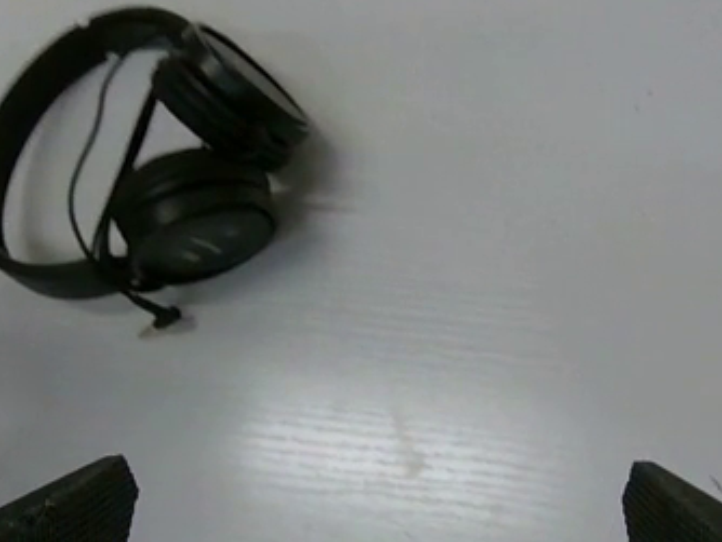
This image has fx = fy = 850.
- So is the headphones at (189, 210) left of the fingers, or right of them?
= left
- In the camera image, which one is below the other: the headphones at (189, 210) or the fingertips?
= the fingertips
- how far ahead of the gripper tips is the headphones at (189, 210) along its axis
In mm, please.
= 184
